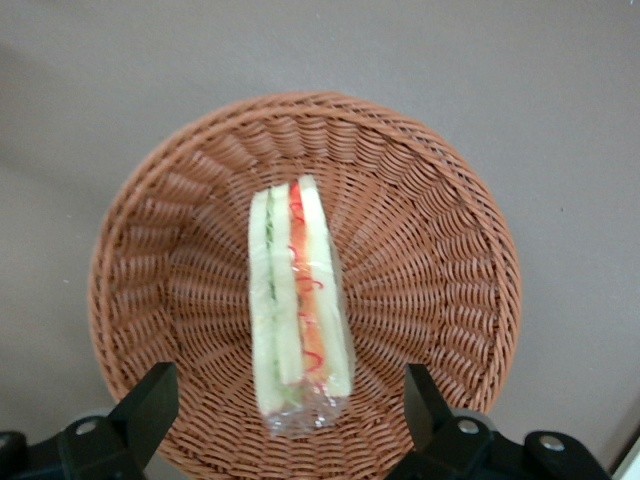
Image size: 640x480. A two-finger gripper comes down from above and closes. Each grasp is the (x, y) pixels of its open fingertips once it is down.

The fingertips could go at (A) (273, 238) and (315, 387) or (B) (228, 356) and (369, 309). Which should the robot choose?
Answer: B

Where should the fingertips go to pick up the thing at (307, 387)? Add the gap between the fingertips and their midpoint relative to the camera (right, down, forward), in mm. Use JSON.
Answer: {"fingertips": [[220, 338], [371, 291]], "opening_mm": 89, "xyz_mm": [-15, 39, 217]}

